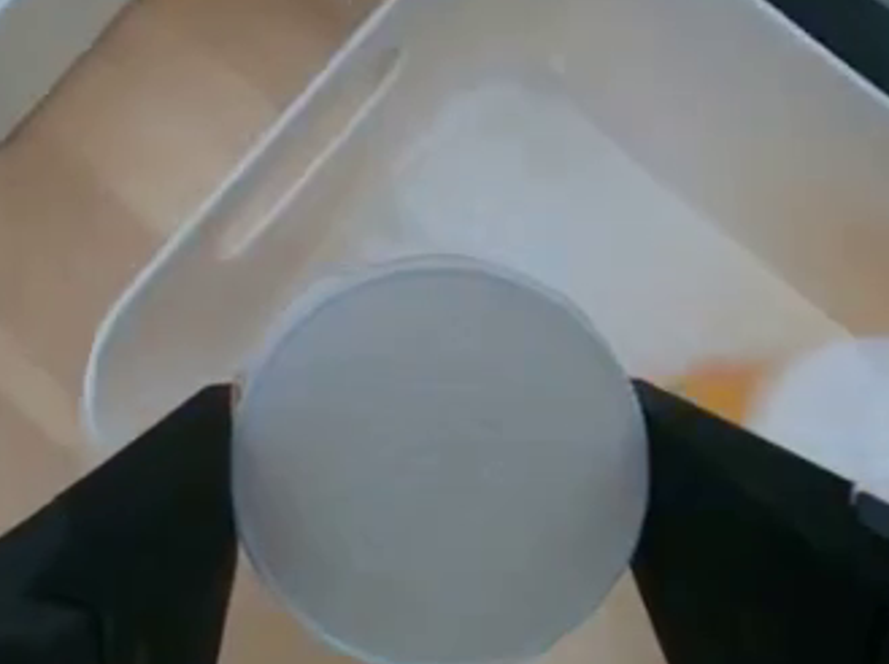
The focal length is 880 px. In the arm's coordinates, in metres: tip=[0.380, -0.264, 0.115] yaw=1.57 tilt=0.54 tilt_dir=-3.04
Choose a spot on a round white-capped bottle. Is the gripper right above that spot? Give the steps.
Round white-capped bottle: pixel (439, 462)
Where the gripper would land: (427, 423)
Error right in the image ≈ 0.001 m
Error up in the image ≈ -0.004 m
Image right, in the arm's axes = (cos(yaw), sin(yaw)) = (cos(1.57), sin(1.57)) = (0.001, 1.000)
Image up, in the arm's axes = (-sin(yaw), cos(yaw)) = (-1.000, 0.001)
Move = error right × image right + error up × image up = 0.001 × (0.001, 1.000) + (-0.004) × (-1.000, 0.001) = (0.004, 0.001) m
Target = tip + move = (0.380, -0.264) + (0.004, 0.001) = (0.384, -0.263) m
Distance to move = √(0.004² + 0.001²) = 0.004 m
Lined up (within 0.02 m)? 0.004 < 0.02, so yes
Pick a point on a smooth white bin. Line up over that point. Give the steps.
Smooth white bin: pixel (295, 198)
Where the gripper would land: (427, 423)
Error right in the image ≈ -0.025 m
Error up in the image ≈ 0.050 m
Image right, in the arm's axes = (cos(yaw), sin(yaw)) = (cos(1.57), sin(1.57)) = (0.001, 1.000)
Image up, in the arm's axes = (-sin(yaw), cos(yaw)) = (-1.000, 0.001)
Move = error right × image right + error up × image up = -0.025 × (0.001, 1.000) + 0.050 × (-1.000, 0.001) = (-0.050, -0.025) m
Target = tip + move = (0.380, -0.264) + (-0.050, -0.025) = (0.330, -0.289) m
Distance to move = √((-0.050)² + (-0.025)²) = 0.056 m
Lined up before the move (within 0.02 m)? 0.056 ≥ 0.02, so no
